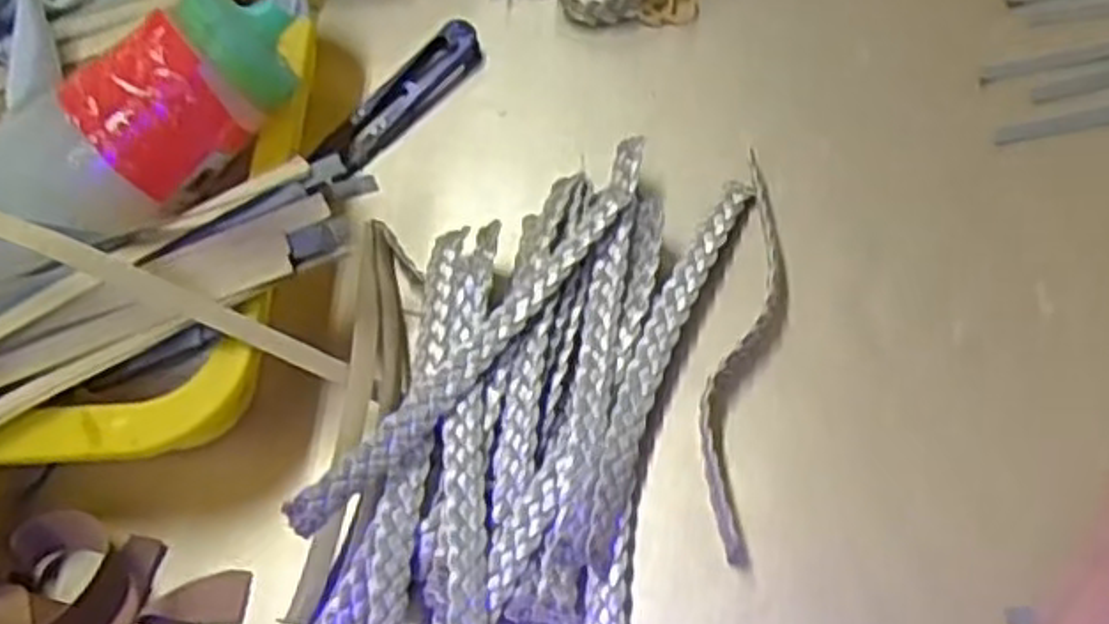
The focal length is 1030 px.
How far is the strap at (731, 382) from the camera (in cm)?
36.5
